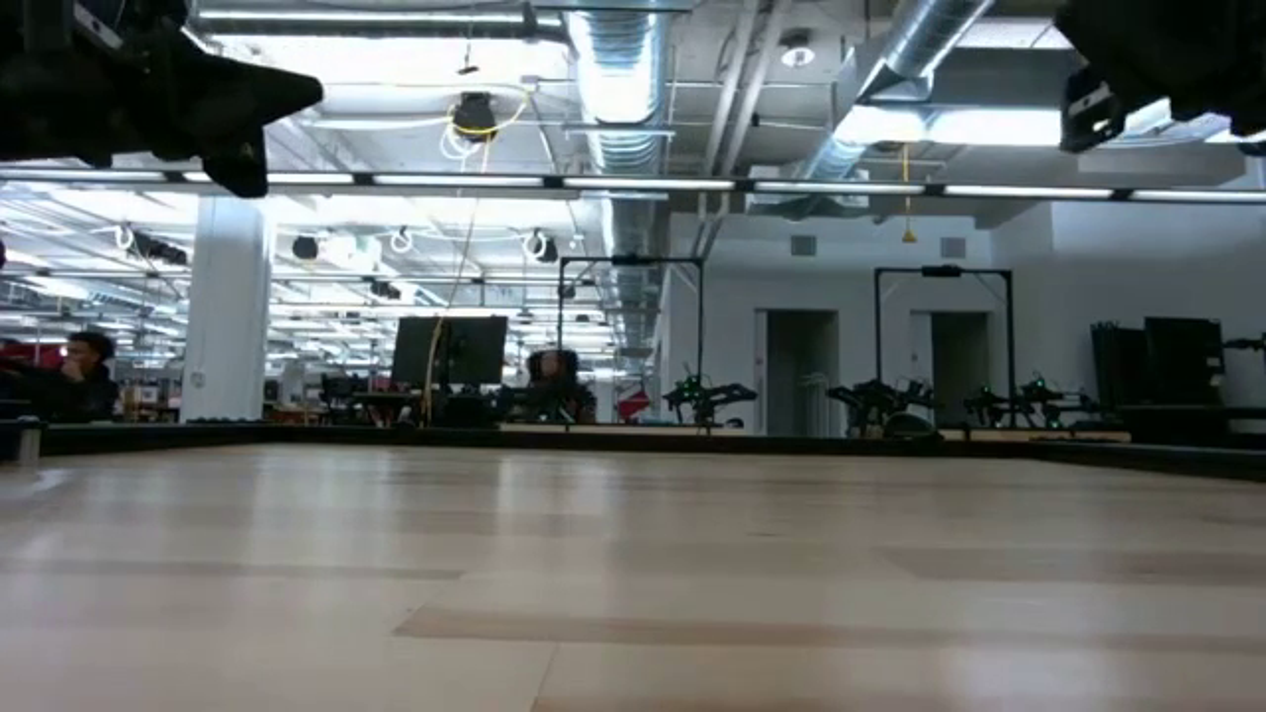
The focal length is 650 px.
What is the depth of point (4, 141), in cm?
36.5
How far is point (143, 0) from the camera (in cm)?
38.2
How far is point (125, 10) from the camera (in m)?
0.371
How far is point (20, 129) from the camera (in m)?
0.360
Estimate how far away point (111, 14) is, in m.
0.364
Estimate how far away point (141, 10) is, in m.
0.382
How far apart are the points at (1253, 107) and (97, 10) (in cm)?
65.0
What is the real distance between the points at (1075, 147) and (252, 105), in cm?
52.5
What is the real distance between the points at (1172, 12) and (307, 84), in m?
0.485
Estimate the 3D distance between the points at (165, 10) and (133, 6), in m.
0.026
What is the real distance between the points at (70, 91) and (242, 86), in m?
0.085
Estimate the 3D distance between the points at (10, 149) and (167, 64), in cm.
11.3
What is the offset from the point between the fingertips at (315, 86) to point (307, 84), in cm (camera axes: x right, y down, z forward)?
-0.2, 0.1, -0.5
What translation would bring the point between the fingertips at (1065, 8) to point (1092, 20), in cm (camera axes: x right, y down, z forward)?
1.0, 1.0, -0.7
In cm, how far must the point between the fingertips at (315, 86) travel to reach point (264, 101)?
3.1
